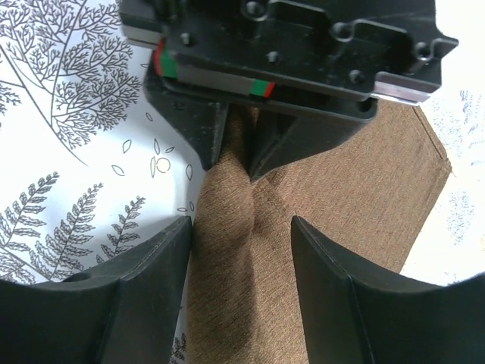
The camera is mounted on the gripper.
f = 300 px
How far does the hand need to go straight ahead to be even with the cloth @ (369, 191)?
6.3 cm
how far left-right is the cloth @ (369, 191) relative to the hand
right: 9.9 cm
